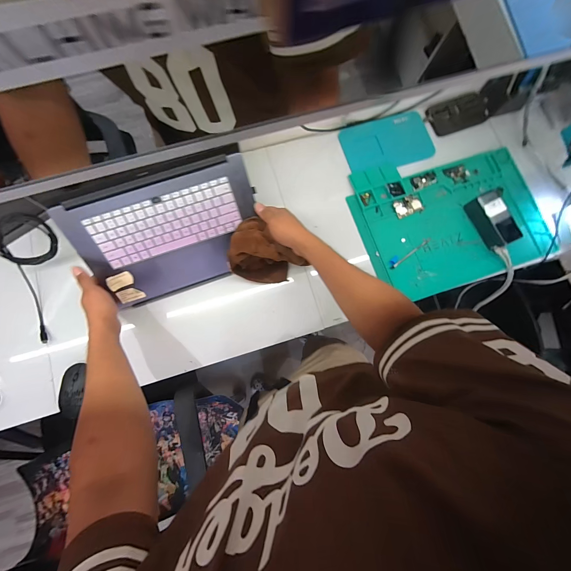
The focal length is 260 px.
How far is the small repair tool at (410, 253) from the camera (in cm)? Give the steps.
Edges: (390, 266), (430, 241)
Actual size across the line of sight ~ 11.4 cm
Size in pixels = sqrt((430 - 390)**2 + (266 - 241)**2) = 47 px
Distance = focal length * actual size / size in pixels = 260 * 11.4 / 47 = 63.1 cm
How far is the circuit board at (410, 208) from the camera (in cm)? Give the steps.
Edges: (394, 211), (421, 201)
Actual size across the line of sight ~ 7.1 cm
Size in pixels = sqrt((421 - 394)**2 + (211 - 201)**2) = 29 px
Distance = focal length * actual size / size in pixels = 260 * 7.1 / 29 = 63.7 cm
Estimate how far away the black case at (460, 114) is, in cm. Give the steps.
Edges: (427, 121), (487, 101)
Actual size across the line of sight ~ 16.3 cm
Size in pixels = sqrt((487 - 427)**2 + (121 - 101)**2) = 63 px
Distance = focal length * actual size / size in pixels = 260 * 16.3 / 63 = 67.3 cm
